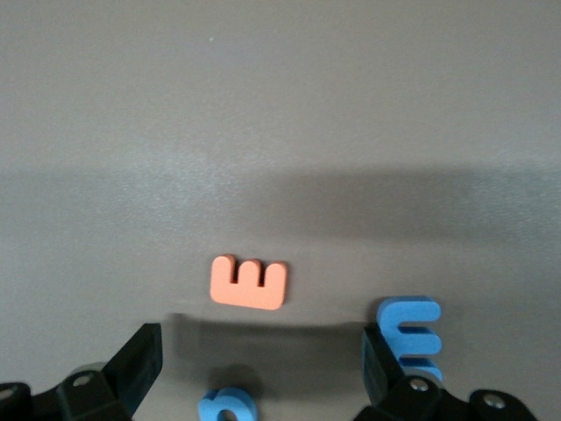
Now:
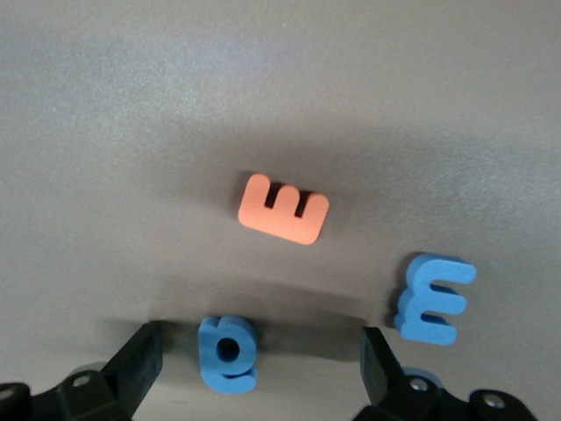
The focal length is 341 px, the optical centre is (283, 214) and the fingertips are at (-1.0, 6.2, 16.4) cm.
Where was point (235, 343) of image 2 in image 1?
[233, 414]
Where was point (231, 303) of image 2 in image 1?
[225, 375]
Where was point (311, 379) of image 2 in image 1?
out of view
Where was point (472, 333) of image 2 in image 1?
[454, 372]
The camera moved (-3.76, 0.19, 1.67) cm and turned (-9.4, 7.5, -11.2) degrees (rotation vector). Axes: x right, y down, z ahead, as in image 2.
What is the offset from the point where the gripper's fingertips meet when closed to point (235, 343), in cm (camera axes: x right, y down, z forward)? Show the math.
In image 1: (233, 414)
Lens distortion: small
With the camera's turn undone = (233, 414) rotated by (9.4, -7.5, 11.2) degrees = (161, 334)
Parallax in x = 161 − 235 = -74 px
Pixels from centre = 161 − 283 = -122 px
Depth = (focal length × move right − pixels from centre × move ahead) ÷ parallax = (341 × (-3.76) − (-122) × 1.67) ÷ (-74) = (-1282.16 − (-203.74)) ÷ (-74) = -1078.42 ÷ (-74) = 14.6 cm
Right of the camera = (x − centre x) × depth ÷ focal length = (235 − 283) × 14.6 ÷ 341 = -2.1 cm
Down from the camera = (y − centre y) × depth ÷ focal length = (343 − 214) × 14.6 ÷ 341 = 5.5 cm
From the fingertips = (right, down, depth) − fingertips = (-2.1, 5.5, 14.6) − (-1.0, 6.2, 16.4) = (-1.1, -0.7, -1.8) cm
Between the fingers? yes
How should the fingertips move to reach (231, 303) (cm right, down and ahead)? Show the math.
In image 1: (225, 375)
Lens distortion: small
With the camera's turn undone = (225, 375) rotated by (9.4, -7.5, 11.2) degrees = (158, 298)
Parallax in x = 158 − 231 = -73 px
Pixels from centre = 158 − 283 = -125 px
Depth = (focal length × move right − pixels from centre × move ahead) ÷ parallax = (341 × (-3.76) − (-125) × 1.67) ÷ (-73) = (-1282.16 − (-208.75)) ÷ (-73) = -1073.41 ÷ (-73) = 14.7 cm
Right of the camera = (x − centre x) × depth ÷ focal length = (231 − 283) × 14.7 ÷ 341 = -2.2 cm
Down from the camera = (y − centre y) × depth ÷ focal length = (303 − 214) × 14.7 ÷ 341 = 3.8 cm
From the fingertips = (right, down, depth) − fingertips = (-2.2, 3.8, 14.7) − (-1.0, 6.2, 16.4) = (-1.2, -2.4, -1.7) cm
Between the fingers? no
